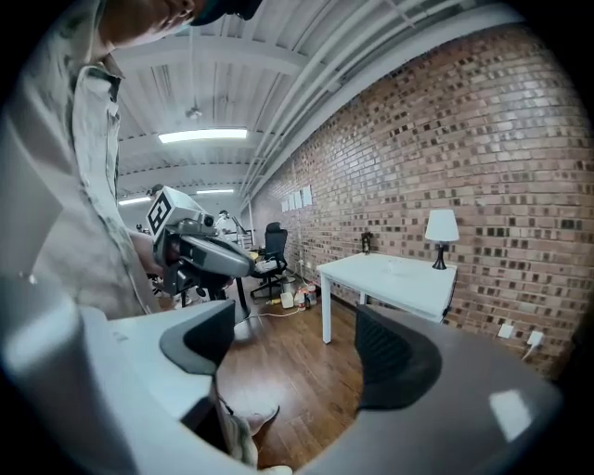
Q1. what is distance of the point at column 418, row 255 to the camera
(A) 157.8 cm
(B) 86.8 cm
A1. B

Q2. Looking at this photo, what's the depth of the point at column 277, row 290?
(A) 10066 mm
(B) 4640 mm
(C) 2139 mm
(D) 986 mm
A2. C

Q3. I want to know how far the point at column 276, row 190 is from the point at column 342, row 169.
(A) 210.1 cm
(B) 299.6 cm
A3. A

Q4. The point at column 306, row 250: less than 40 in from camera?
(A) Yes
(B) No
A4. B

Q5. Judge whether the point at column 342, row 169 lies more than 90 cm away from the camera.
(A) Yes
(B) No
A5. A

